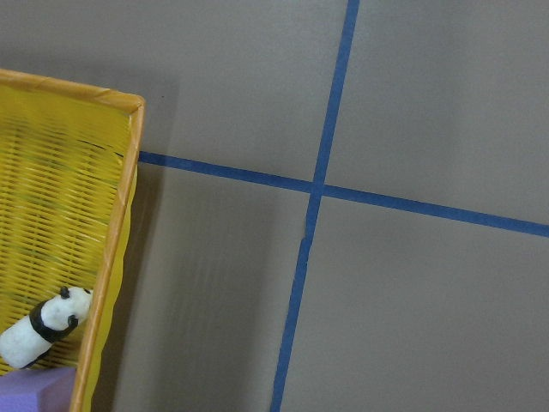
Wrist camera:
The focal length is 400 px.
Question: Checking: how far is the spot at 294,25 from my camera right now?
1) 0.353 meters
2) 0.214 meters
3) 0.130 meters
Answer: 1

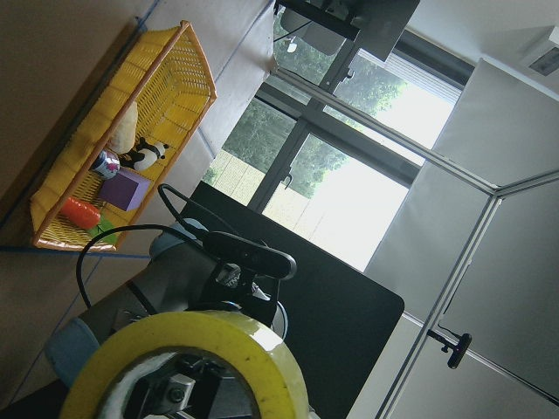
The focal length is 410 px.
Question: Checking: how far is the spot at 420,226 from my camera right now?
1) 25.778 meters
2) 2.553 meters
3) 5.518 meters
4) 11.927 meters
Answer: 2

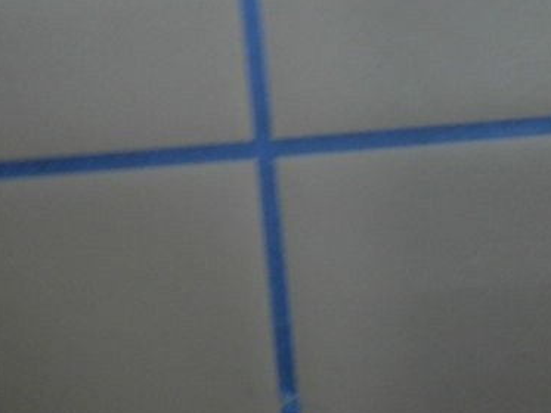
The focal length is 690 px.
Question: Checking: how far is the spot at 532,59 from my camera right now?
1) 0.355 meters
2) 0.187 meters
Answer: 1

